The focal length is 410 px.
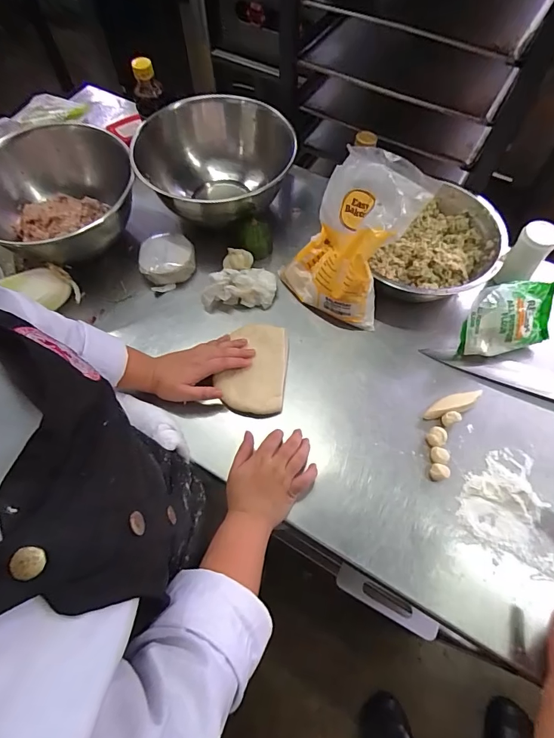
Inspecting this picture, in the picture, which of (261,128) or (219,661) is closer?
(219,661)

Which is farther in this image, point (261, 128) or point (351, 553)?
point (261, 128)

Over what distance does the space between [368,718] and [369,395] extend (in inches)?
36.55

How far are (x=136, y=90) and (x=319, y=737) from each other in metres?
1.470

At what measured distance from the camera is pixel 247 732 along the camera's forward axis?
1.019 m

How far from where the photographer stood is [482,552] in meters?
0.509

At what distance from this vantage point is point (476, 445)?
0.566 metres

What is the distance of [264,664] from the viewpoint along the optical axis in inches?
42.01

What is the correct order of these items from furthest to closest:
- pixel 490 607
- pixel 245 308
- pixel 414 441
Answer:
pixel 245 308 > pixel 414 441 > pixel 490 607

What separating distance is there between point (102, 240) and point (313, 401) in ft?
1.474

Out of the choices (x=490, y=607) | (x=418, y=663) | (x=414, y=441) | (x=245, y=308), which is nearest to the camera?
(x=490, y=607)

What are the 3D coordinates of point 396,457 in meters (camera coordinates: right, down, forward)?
(0.164, 0.122, 0.561)

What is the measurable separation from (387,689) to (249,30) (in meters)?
1.818

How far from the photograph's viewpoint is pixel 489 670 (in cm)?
110.2

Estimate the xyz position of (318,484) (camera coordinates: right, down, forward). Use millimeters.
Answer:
(56, 157, 553)

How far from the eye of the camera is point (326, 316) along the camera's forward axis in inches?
26.43

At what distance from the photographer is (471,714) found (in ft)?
3.443

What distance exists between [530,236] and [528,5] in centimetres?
34.3

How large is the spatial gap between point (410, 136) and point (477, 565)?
0.670 m

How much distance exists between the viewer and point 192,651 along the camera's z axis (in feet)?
1.091

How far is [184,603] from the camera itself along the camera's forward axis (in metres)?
0.365

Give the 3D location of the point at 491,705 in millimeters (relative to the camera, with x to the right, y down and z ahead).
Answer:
(559, 879, 1065)

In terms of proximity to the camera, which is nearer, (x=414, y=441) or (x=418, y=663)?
(x=414, y=441)
